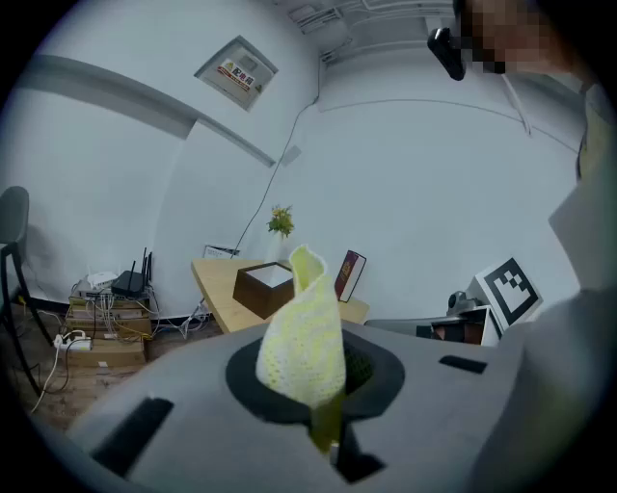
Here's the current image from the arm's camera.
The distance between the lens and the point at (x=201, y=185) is 77 centimetres.
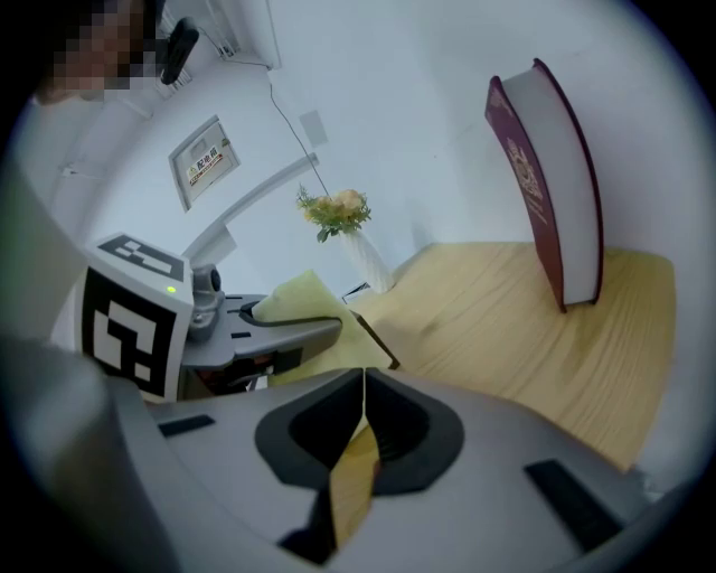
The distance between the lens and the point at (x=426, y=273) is 40 centimetres.
